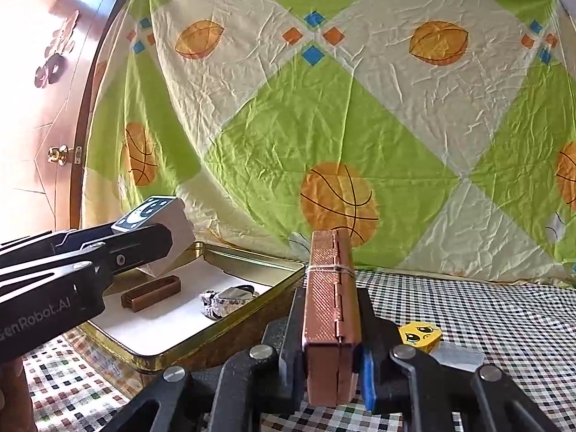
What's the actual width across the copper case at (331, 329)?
Maybe 0.018 m.
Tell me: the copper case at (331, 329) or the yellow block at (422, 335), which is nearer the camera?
The copper case is in front.
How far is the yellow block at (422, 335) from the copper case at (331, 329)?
Approximately 0.200 m.
